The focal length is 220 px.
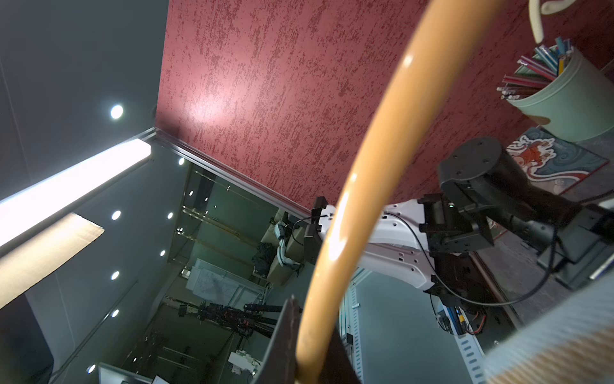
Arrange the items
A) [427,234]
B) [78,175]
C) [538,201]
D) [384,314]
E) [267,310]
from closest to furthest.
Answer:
[538,201] < [427,234] < [78,175] < [384,314] < [267,310]

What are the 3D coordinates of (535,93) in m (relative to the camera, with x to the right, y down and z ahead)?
(0.467, -0.177, 0.433)

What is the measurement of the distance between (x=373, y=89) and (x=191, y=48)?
500 millimetres

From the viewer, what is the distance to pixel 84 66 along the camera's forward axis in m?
1.706

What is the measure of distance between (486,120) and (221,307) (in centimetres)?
126.8

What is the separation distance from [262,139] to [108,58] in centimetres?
214.1

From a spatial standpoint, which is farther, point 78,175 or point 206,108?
point 206,108

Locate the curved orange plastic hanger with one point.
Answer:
[382, 159]

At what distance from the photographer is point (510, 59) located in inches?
19.98

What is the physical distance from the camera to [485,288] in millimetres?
468

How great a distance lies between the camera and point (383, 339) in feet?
2.187

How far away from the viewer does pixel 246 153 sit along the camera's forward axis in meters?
0.723

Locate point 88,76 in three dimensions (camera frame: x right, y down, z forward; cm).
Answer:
(-175.9, -84.3, 175.7)

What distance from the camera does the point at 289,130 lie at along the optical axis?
0.664 meters

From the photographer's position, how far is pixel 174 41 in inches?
22.70

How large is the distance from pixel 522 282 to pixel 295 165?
0.597 meters

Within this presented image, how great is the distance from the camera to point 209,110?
66.2cm

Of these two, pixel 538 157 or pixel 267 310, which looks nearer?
pixel 538 157
